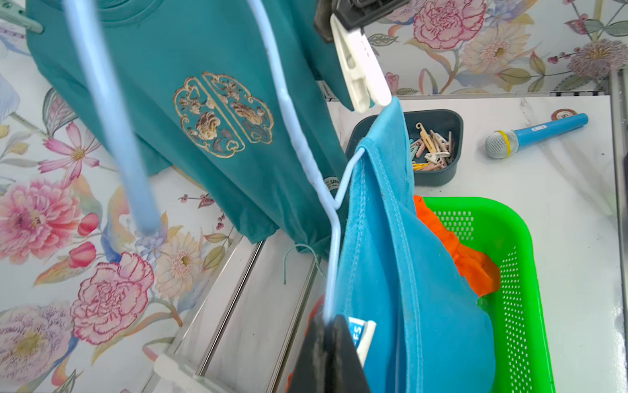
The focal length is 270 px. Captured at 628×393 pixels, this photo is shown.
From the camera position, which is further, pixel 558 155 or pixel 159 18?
pixel 558 155

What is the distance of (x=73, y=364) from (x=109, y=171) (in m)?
0.328

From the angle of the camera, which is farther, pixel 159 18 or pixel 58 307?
pixel 58 307

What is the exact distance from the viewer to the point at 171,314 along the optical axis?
646 mm

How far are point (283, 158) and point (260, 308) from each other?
0.311m

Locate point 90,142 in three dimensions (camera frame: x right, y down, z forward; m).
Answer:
(-0.387, -0.090, 0.486)

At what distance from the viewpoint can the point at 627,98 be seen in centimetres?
46.5

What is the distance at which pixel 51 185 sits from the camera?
45.7 centimetres

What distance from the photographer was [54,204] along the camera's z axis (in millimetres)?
465

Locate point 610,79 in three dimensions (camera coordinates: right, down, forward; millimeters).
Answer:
(607, -224, 498)

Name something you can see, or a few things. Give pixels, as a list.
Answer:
- wire (333, 245)

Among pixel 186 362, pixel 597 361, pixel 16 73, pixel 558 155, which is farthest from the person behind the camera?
pixel 186 362

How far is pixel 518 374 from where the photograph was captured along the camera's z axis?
0.307 metres

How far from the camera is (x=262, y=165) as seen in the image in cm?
47.6

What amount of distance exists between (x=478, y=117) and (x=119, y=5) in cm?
66.0

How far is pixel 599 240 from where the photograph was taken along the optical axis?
0.383 meters

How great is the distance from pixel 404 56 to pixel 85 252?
32.12 inches

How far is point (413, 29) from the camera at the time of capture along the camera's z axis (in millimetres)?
632
